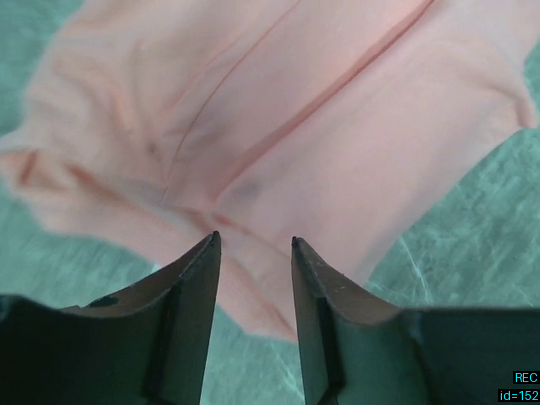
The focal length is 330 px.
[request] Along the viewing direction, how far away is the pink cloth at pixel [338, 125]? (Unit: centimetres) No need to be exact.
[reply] 21 centimetres
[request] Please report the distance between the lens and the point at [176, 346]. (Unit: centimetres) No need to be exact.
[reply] 8 centimetres
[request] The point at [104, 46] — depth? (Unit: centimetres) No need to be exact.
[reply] 17 centimetres
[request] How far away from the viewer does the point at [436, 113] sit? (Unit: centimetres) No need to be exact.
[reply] 22 centimetres
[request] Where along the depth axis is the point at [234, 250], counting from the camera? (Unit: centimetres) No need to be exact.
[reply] 22 centimetres
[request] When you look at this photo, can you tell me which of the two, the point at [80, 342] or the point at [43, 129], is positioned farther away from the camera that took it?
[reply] The point at [43, 129]
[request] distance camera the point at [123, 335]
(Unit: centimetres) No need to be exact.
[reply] 5 centimetres
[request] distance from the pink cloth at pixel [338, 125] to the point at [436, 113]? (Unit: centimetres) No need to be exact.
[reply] 7 centimetres
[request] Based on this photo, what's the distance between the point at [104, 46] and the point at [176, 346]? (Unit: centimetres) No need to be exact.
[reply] 16 centimetres
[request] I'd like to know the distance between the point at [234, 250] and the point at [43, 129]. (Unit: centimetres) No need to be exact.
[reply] 13 centimetres
